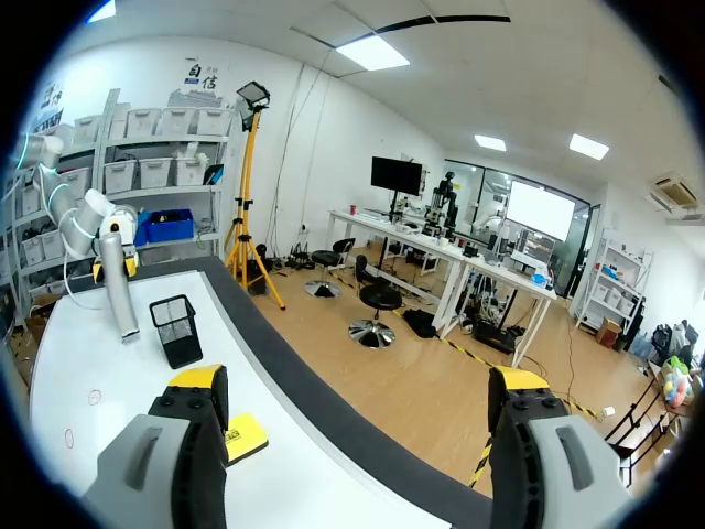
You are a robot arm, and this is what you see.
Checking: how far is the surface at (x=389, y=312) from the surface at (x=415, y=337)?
0.41 metres
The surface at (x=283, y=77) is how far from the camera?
1.93 metres
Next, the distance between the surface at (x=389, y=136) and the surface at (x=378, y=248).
2.08 metres
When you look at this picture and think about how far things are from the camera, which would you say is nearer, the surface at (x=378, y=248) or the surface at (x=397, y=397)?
the surface at (x=397, y=397)
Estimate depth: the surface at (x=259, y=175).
2.29 metres
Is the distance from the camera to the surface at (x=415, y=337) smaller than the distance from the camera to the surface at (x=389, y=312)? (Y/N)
Y
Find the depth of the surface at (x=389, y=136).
3.55 metres
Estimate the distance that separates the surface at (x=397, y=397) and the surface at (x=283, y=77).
3.31 metres
